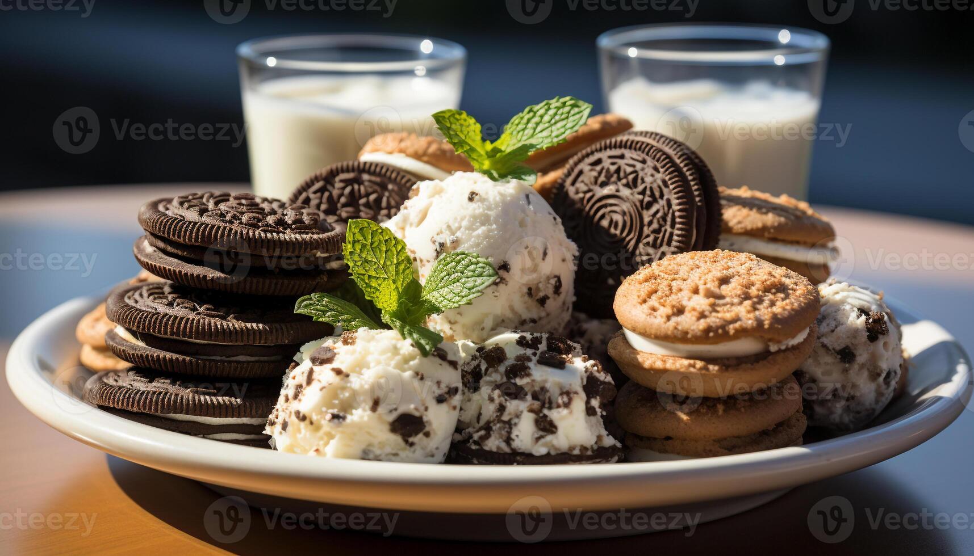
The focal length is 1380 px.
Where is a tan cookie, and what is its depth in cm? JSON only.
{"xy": [708, 368], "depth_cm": 28.9}
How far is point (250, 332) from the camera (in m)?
0.304
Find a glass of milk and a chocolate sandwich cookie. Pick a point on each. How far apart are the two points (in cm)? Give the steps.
Glass of milk: pixel (724, 95), depth ≈ 43.9 cm
Chocolate sandwich cookie: pixel (207, 330), depth ≈ 30.2 cm
Gap across the image ≈ 15.3 cm
Depth gap = 43.9 - 30.2 = 13.7 cm
Distance = √(gap across the image² + depth gap²) = √(15.3² + 13.7²) = 20.5 cm
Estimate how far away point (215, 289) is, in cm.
31.0
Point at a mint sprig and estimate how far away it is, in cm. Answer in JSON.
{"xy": [396, 286], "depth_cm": 30.3}
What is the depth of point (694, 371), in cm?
29.0
